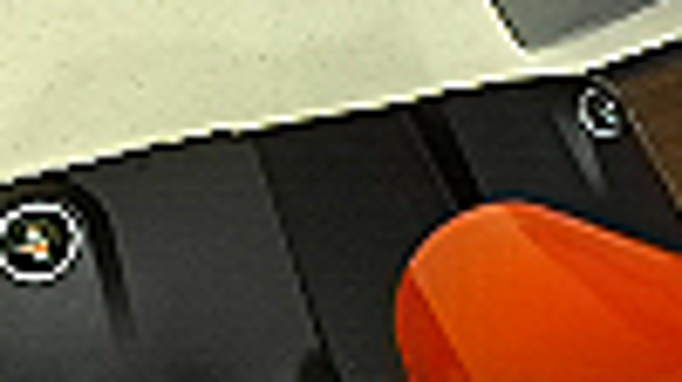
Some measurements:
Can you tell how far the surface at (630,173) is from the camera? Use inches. Around 25.4 inches.
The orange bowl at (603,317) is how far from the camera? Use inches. The orange bowl at (603,317) sits about 4.2 inches away.
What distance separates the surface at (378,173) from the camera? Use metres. About 0.587 metres from the camera.
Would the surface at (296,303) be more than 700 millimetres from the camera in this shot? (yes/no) No
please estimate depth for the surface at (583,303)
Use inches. Maybe 4.5 inches.
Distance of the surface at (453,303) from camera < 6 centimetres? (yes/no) No
